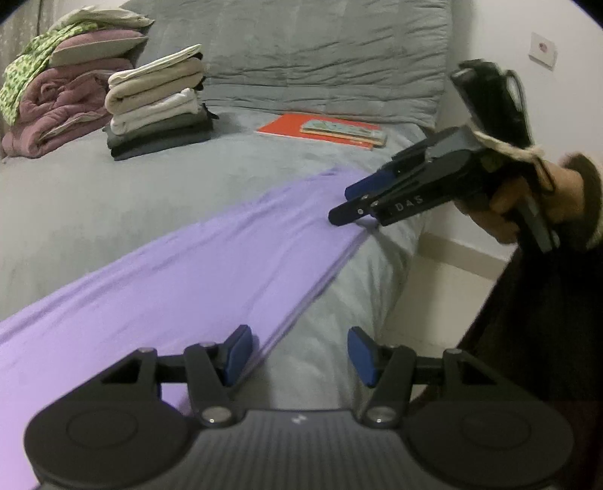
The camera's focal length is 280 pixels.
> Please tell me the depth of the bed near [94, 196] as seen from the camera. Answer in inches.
Approximately 12 in.
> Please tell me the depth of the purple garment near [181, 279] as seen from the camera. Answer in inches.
Approximately 8 in.
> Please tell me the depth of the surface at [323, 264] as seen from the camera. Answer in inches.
Approximately 8 in.
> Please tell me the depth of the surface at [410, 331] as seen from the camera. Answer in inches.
Approximately 28 in.
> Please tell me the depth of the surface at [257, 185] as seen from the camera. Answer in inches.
Approximately 13 in.
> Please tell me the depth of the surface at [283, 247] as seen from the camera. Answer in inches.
Approximately 9 in.
